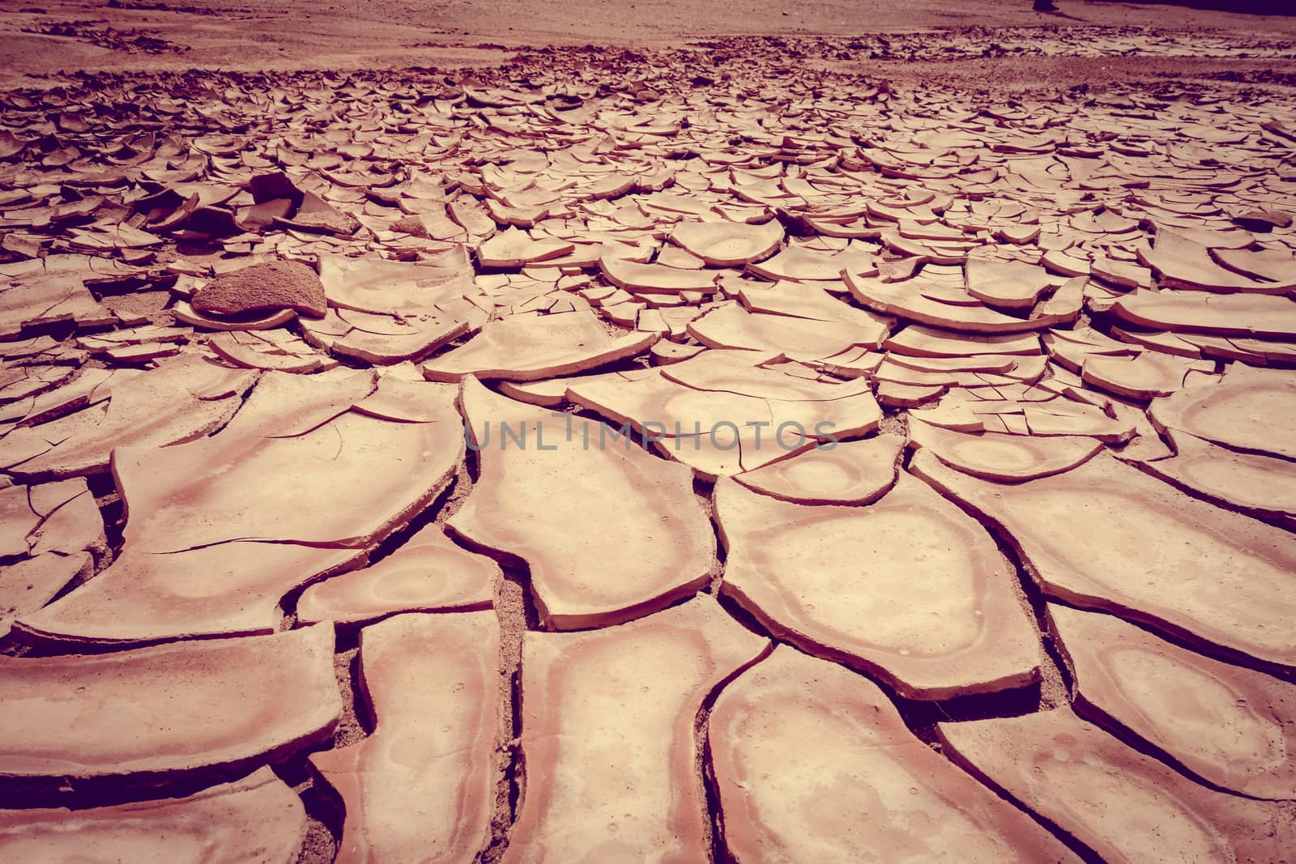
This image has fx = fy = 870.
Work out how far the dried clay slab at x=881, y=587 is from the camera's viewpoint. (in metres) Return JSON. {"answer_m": 0.612}
